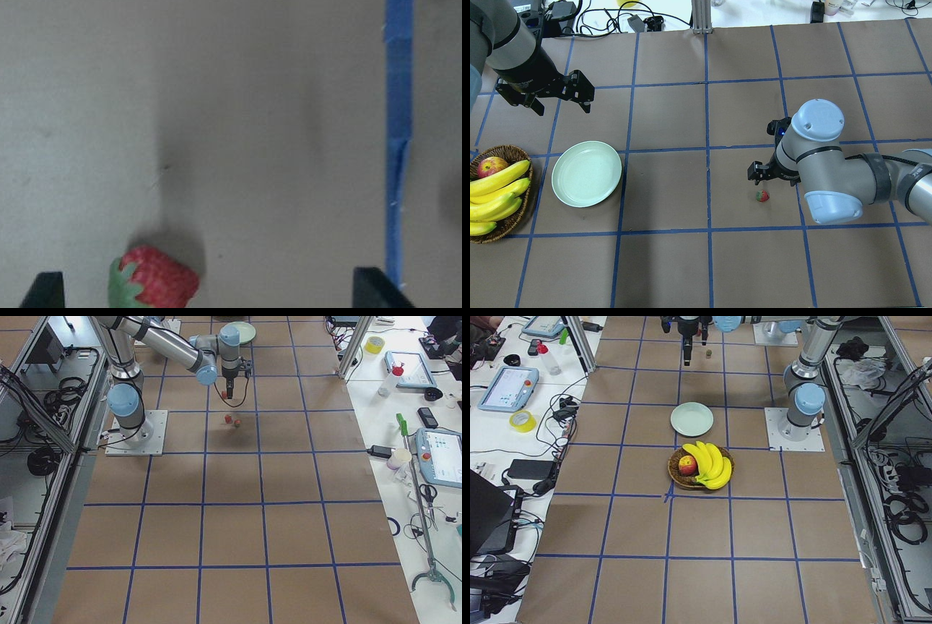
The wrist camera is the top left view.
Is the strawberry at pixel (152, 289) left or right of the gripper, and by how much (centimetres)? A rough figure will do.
left: 2 centimetres
